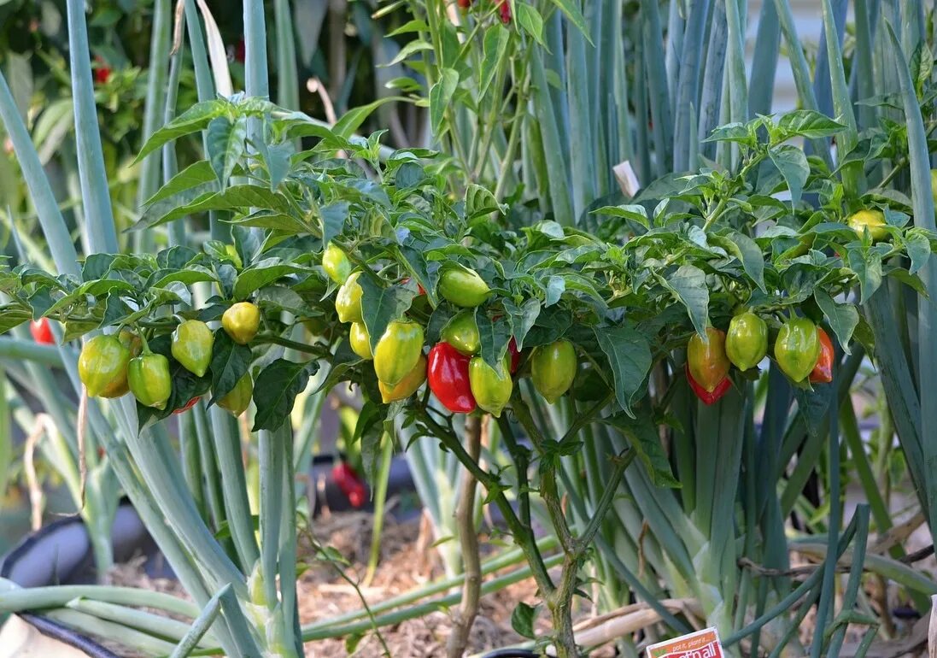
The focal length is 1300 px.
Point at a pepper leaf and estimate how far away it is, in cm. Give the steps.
Location: (279, 392)
Opposite edges: (254, 431), (296, 363)
Size in the image = sqrt((296 - 254)^2 + (431 - 363)^2) = 80 px
Real size ≈ 5.3 cm
Distance from the camera = focal length * real size / size in the image = 1300 * 5.3 / 80 = 86.1 cm
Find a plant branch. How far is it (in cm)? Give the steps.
Location: (498, 496)
Opposite edges: (424, 407), (553, 589)
Size in the image = sqrt((553 - 424)^2 + (589 - 407)^2) = 223 px
Real size ≈ 15.7 cm
Distance from the camera = focal length * real size / size in the image = 1300 * 15.7 / 223 = 91.5 cm
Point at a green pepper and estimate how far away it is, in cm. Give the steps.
Location: (798, 348)
Opposite edges: (795, 380), (799, 318)
Size in the image = sqrt((799 - 795)^2 + (380 - 318)^2) = 62 px
Real size ≈ 3.8 cm
Distance from the camera = focal length * real size / size in the image = 1300 * 3.8 / 62 = 79.7 cm
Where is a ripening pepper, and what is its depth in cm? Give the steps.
Location: (450, 378)
Opposite edges: (436, 343), (463, 413)
Size in the image = sqrt((463 - 436)^2 + (413 - 343)^2) = 75 px
Real size ≈ 4.5 cm
Distance from the camera = focal length * real size / size in the image = 1300 * 4.5 / 75 = 78.0 cm
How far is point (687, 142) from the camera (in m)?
1.043
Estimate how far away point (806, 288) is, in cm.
78.5
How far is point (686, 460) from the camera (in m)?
1.015
